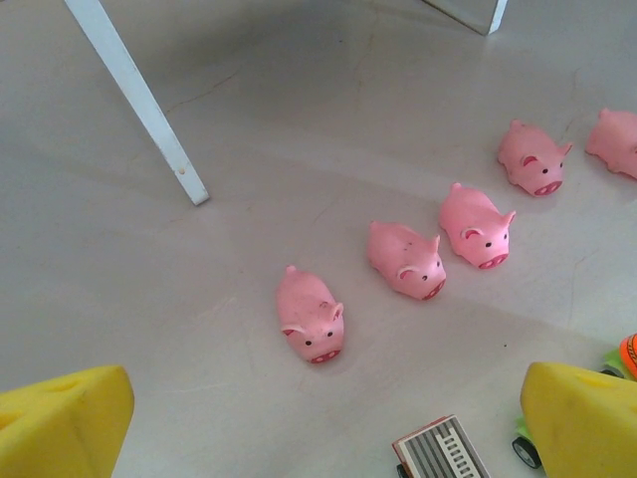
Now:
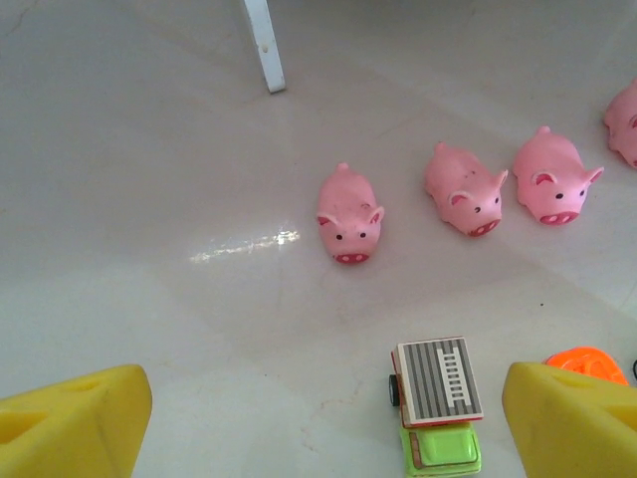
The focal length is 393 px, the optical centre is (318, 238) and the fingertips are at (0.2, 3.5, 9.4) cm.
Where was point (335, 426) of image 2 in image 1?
out of view
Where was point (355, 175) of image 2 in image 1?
[305, 275]
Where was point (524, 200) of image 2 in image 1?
[459, 252]
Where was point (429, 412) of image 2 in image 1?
out of view
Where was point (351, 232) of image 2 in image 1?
[319, 335]
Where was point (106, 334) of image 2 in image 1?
out of view
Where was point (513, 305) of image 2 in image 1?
[481, 354]
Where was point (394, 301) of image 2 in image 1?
[376, 385]
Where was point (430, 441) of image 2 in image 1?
out of view
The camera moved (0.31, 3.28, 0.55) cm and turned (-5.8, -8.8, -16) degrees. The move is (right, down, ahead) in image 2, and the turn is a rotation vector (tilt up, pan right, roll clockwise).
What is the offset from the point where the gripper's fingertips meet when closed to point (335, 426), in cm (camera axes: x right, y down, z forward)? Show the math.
Same point in image 1: out of view, so can't triangulate
Estimated depth ≈ 16.9 cm
Right of the camera = (x − centre x) × depth ÷ focal length = (335 − 318) × 16.9 ÷ 393 = 0.7 cm
Down from the camera = (y − centre y) × depth ÷ focal length = (426 − 238) × 16.9 ÷ 393 = 8.1 cm
From the fingertips = (right, down, depth) − fingertips = (0.7, 8.1, 16.9) − (0.2, 3.5, 9.4) = (0.5, 4.6, 7.5) cm
Between the fingers? no
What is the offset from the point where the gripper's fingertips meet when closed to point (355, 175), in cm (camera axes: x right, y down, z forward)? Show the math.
Same point in image 1: (305, 275)
Lens distortion: small
Without the rotation = (305, 275) rotated by (5.8, 8.8, 16) degrees = (361, 239)
Disparity in y = 239 − 175 = 64 px
Pixels from centre = 239 − 238 = 1 px
Depth = (focal length × move down − pixels from centre × move ahead) ÷ disparity = (393 × 3.28 − 1 × 0.55) ÷ 64 = (1289.04 − 0.55) ÷ 64 = 1288.49 ÷ 64 = 20.1 cm
Right of the camera = (x − centre x) × depth ÷ focal length = (355 − 318) × 20.1 ÷ 393 = 1.9 cm
Down from the camera = (y − centre y) × depth ÷ focal length = (175 − 238) × 20.1 ÷ 393 = -3.2 cm
From the fingertips = (right, down, depth) − fingertips = (1.9, -3.2, 20.1) − (0.2, 3.5, 9.4) = (1.7, -6.7, 10.7) cm
Between the fingers? no
